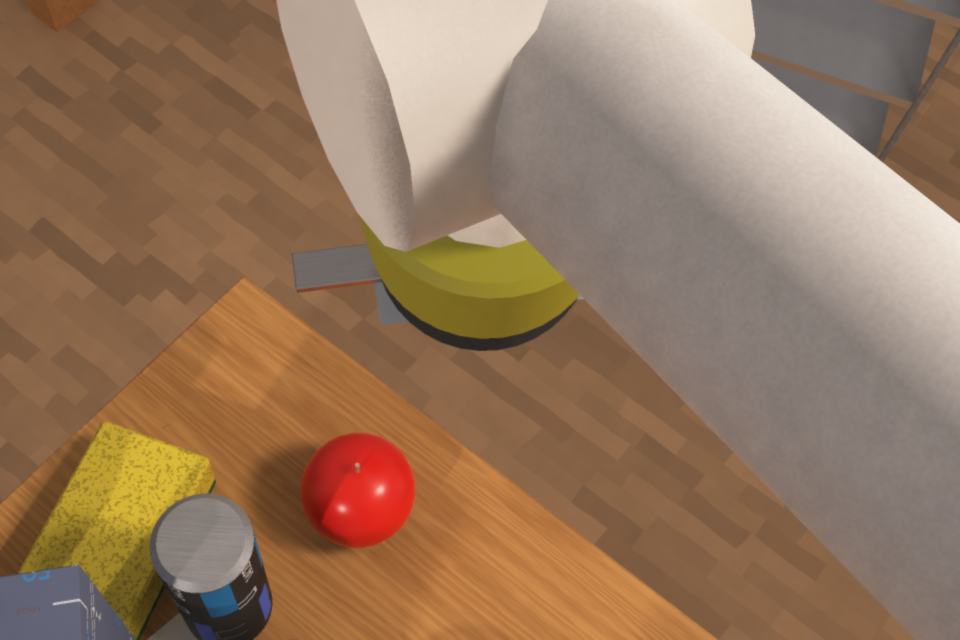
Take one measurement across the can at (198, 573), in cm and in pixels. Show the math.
Real size ≈ 5.1 cm
Edges: (164, 584), (260, 556)
Apparent size = √((260 - 164)² + (584 - 556)²) = 100 px
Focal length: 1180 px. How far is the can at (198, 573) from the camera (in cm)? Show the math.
Depth = focal length · real size / apparent size = 1180 · 5.1 / 100 = 60.2 cm
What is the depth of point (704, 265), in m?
0.165
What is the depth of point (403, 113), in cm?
18.2
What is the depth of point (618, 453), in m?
1.655
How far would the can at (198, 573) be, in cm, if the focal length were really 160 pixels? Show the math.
Depth = focal length · real size / apparent size = 160 · 5.1 / 100 = 8.2 cm
